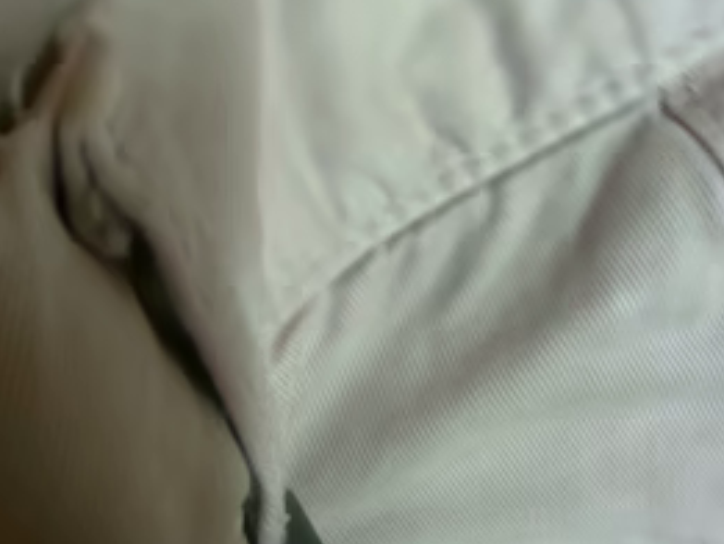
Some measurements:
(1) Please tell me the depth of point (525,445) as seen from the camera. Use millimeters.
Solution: 131
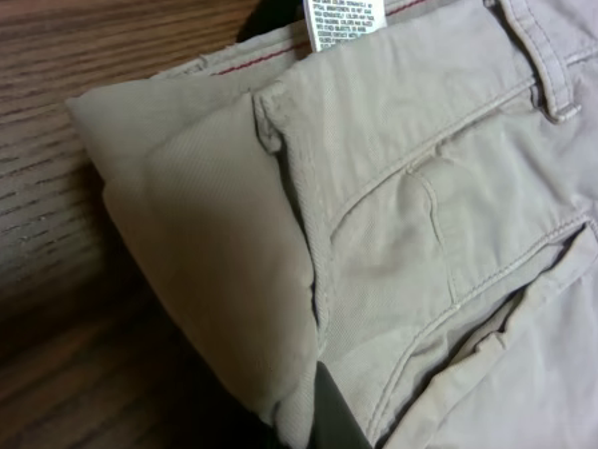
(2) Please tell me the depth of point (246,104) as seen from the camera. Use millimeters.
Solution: 118
